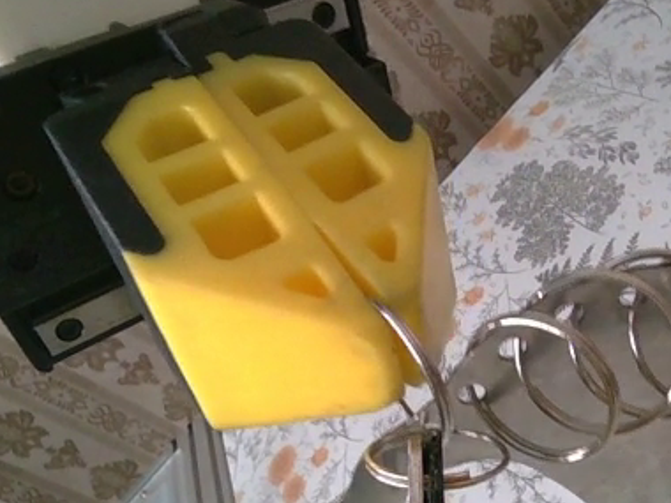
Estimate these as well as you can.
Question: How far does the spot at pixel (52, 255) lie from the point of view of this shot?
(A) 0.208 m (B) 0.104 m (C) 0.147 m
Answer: (C)

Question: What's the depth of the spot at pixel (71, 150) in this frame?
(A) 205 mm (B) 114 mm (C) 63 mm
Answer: (B)

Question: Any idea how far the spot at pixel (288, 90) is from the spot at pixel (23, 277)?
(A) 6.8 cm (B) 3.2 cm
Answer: (A)

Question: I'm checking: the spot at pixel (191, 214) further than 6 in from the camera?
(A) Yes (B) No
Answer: (B)

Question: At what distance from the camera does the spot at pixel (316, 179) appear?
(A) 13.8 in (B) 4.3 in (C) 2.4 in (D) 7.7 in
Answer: (B)

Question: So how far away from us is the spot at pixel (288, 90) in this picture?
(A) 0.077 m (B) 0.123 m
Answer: (B)

